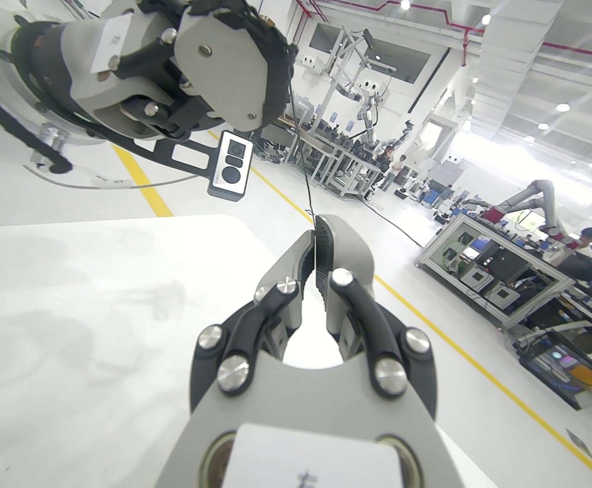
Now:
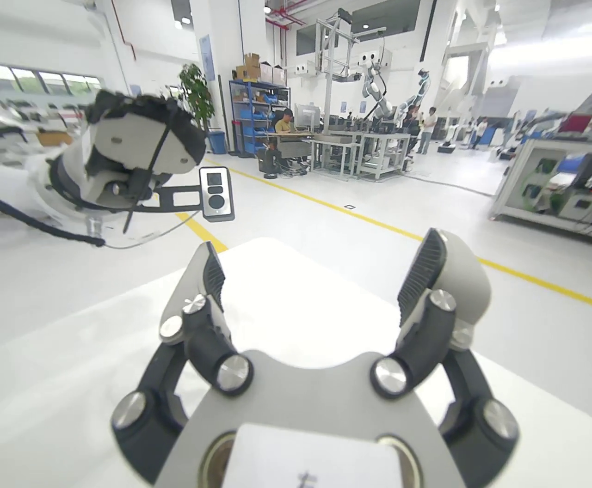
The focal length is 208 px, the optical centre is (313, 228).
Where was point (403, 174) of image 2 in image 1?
[363, 201]
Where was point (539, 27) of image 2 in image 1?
[495, 131]
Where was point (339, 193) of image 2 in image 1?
[303, 195]
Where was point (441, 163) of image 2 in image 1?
[394, 204]
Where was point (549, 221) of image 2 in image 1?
[453, 281]
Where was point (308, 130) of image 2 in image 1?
[295, 122]
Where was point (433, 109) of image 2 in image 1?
[403, 157]
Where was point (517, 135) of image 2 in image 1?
[452, 205]
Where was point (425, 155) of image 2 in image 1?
[384, 192]
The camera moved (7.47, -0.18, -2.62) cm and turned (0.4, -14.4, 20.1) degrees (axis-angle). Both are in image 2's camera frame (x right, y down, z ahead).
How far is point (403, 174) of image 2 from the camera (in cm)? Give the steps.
In image 1: (363, 201)
Lens distortion: small
With the camera's turn undone = (363, 201) rotated by (-0.4, 14.4, -20.1) degrees = (408, 173)
Shift in x = 408 − 403 = 5 px, too small to triangulate
Depth by eye ≈ 431.8 cm
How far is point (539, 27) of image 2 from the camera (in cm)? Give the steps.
In image 1: (495, 131)
Lens distortion: small
With the camera's turn undone = (495, 131) rotated by (-0.4, 14.4, -20.1) degrees = (548, 22)
Shift in x = 548 − 539 = 9 px, too small to triangulate
Depth by eye ≈ 442.0 cm
